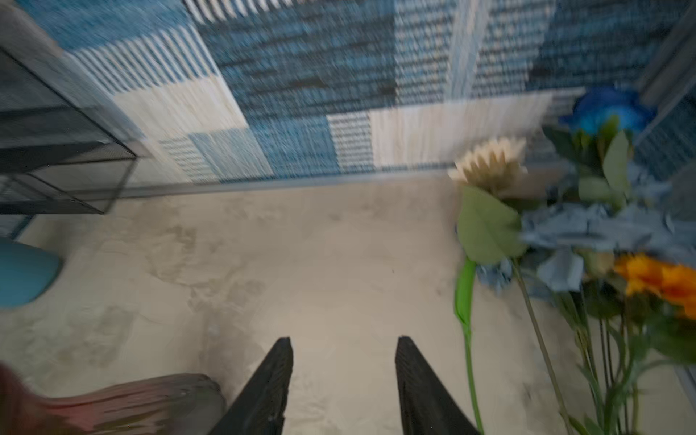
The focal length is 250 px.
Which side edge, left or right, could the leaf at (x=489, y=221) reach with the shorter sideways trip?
Right.
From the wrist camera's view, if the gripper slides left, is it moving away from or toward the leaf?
Away from.
